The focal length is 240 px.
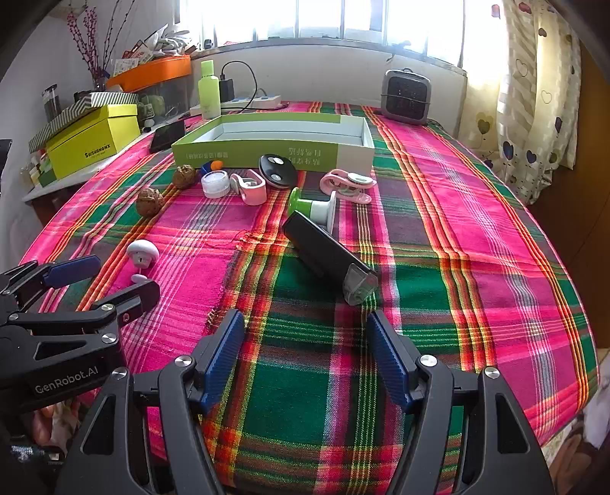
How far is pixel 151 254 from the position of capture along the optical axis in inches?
5.65

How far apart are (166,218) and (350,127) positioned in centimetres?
29.4

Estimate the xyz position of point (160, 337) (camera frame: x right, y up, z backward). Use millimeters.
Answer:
(-84, -48, -114)

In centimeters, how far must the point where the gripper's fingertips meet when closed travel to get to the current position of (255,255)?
5.8

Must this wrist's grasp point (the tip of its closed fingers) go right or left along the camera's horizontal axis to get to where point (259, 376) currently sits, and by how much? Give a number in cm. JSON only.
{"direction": "left", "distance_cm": 2.3}

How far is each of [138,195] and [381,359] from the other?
238 millimetres

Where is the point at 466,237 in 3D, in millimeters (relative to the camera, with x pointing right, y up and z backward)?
(149, 17, -176)

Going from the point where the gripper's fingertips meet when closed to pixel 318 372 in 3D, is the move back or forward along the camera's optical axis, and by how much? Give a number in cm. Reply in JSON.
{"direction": "back", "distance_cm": 2.4}

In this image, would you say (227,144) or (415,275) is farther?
(227,144)

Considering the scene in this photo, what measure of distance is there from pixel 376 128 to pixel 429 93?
20.7 centimetres

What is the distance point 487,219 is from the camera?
198mm

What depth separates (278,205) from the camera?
0.20 m

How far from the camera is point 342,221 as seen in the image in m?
0.19

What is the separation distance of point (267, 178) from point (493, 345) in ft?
0.74

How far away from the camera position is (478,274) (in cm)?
14.5

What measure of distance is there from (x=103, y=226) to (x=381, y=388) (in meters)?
0.30

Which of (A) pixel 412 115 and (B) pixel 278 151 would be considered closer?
(B) pixel 278 151

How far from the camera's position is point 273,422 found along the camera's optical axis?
8.8cm

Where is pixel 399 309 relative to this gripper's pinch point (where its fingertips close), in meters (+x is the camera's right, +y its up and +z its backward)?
(0.057, 0.004, 0.000)

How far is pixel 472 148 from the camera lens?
1.869 ft

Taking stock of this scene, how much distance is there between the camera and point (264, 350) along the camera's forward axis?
11.4 centimetres

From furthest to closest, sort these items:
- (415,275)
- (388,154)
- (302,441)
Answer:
(388,154), (415,275), (302,441)

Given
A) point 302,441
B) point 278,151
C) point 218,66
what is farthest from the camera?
point 218,66

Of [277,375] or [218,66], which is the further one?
[218,66]

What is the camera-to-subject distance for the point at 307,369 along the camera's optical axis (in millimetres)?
107

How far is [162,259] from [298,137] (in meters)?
0.27

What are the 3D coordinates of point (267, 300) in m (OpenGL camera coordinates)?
(-0.021, -0.026, -0.135)
